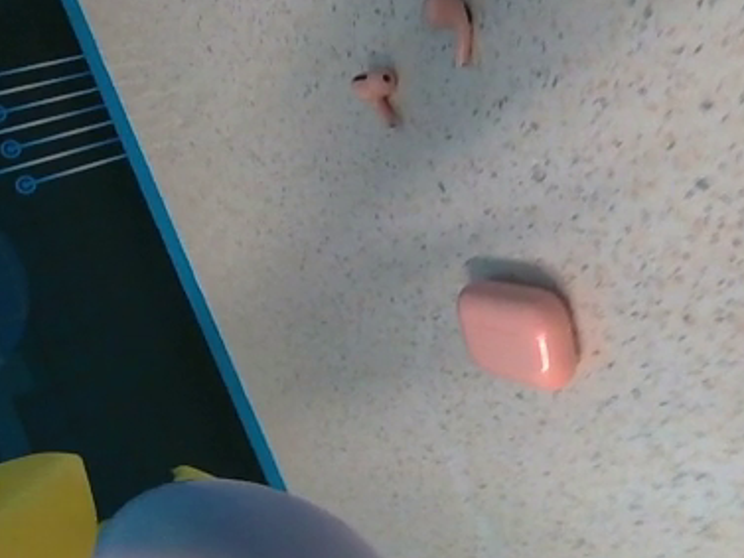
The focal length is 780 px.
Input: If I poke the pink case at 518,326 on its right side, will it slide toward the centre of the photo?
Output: Yes
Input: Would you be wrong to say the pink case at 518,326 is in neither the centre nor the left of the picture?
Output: No
